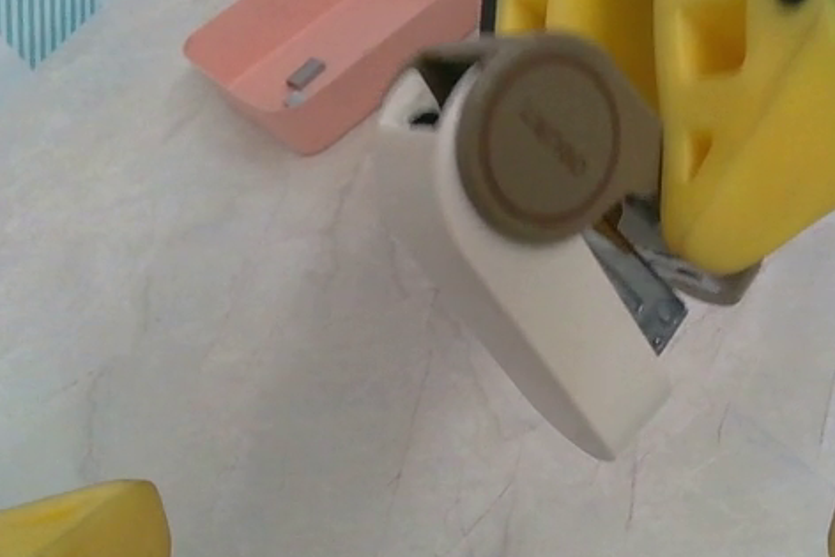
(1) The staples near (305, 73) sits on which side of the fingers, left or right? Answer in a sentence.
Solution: The lateral correction needed for the staples near (305, 73) is to the left.
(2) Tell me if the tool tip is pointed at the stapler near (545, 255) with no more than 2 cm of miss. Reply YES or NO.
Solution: NO
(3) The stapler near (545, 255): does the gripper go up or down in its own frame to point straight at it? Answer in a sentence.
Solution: In the gripper frame, pointing straight at the stapler near (545, 255) requires the gripper to move up.
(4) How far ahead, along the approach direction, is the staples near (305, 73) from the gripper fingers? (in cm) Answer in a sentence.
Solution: Depth-wise, along the approach, the staples near (305, 73) lies in front of the fingers by 41.4 cm.
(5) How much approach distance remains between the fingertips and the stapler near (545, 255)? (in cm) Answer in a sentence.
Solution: In the pointing direction, the distance still to close between the jaws and the stapler near (545, 255) is 1.3 cm.
